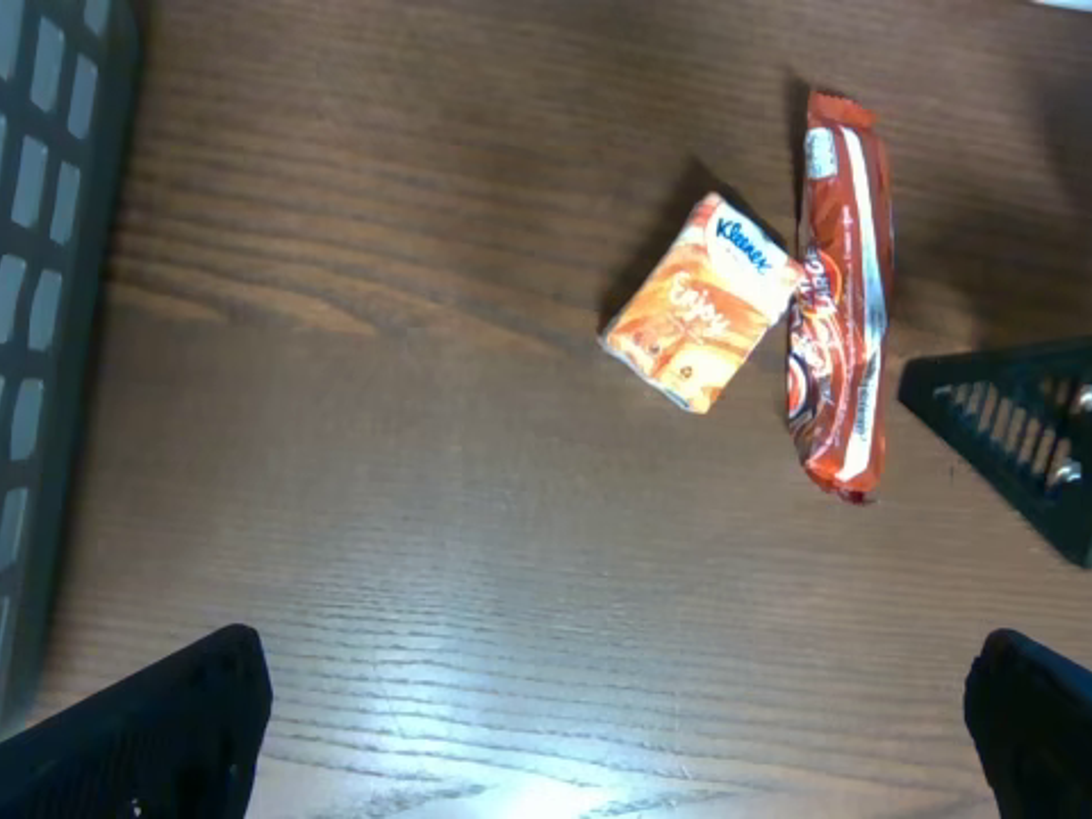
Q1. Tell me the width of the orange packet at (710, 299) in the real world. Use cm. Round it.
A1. Roughly 5 centimetres.

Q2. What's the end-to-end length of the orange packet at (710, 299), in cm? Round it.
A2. Roughly 7 centimetres.

